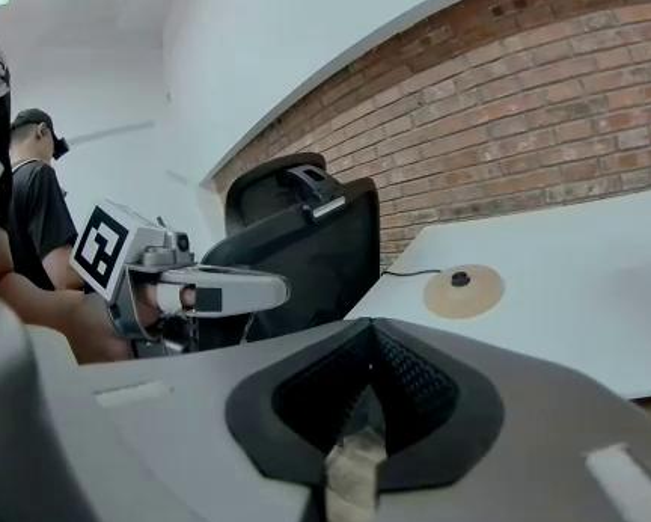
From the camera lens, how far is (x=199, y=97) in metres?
1.323

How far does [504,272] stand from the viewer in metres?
0.387

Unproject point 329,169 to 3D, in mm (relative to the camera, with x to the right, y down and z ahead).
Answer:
(7, -422, 1015)

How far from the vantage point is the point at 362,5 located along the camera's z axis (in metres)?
0.418

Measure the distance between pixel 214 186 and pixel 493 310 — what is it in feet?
7.608

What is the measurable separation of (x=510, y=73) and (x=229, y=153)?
1530mm

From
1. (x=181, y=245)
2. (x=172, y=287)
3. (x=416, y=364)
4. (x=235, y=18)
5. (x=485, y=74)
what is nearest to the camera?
(x=416, y=364)

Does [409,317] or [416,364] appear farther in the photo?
[409,317]

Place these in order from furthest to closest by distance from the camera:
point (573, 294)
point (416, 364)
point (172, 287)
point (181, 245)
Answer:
point (573, 294)
point (181, 245)
point (172, 287)
point (416, 364)

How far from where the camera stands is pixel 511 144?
18.39 inches

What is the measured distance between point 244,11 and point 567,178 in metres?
1.557

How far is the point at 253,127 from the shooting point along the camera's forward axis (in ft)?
3.442

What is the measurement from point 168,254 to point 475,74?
0.817 meters

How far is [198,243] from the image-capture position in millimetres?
2067

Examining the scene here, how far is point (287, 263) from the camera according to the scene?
471 millimetres

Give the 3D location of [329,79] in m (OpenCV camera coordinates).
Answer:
(-0.017, -0.748, 0.770)

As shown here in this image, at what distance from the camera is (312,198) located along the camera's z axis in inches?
16.95

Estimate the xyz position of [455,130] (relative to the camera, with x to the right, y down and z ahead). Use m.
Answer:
(0.406, -0.405, 0.563)

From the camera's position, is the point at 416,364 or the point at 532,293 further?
the point at 532,293

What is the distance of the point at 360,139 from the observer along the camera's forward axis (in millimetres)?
821

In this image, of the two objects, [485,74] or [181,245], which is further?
[485,74]

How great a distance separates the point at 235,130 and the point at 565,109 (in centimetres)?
149.3

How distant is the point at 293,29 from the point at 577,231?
1155 millimetres
